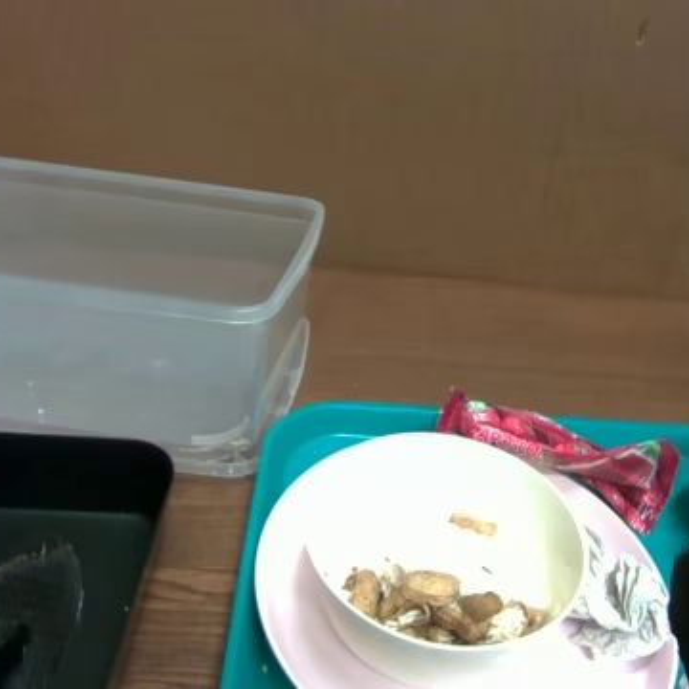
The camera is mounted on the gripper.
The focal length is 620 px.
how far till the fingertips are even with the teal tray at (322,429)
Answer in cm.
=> About 24.7 centimeters
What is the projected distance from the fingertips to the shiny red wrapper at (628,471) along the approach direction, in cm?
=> About 19.7 centimeters
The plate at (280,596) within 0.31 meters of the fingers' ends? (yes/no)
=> Yes
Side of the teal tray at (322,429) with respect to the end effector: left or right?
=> Left
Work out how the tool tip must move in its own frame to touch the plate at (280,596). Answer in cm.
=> 4.0 centimeters to the left, 13.8 centimeters down and 11.8 centimeters forward
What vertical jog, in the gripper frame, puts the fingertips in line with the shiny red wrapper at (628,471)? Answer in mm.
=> 133 millimeters down
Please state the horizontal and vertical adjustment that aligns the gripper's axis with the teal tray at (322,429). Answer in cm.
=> 3.3 centimeters to the left and 14.1 centimeters down
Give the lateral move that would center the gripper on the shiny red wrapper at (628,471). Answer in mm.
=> 134 millimeters to the right
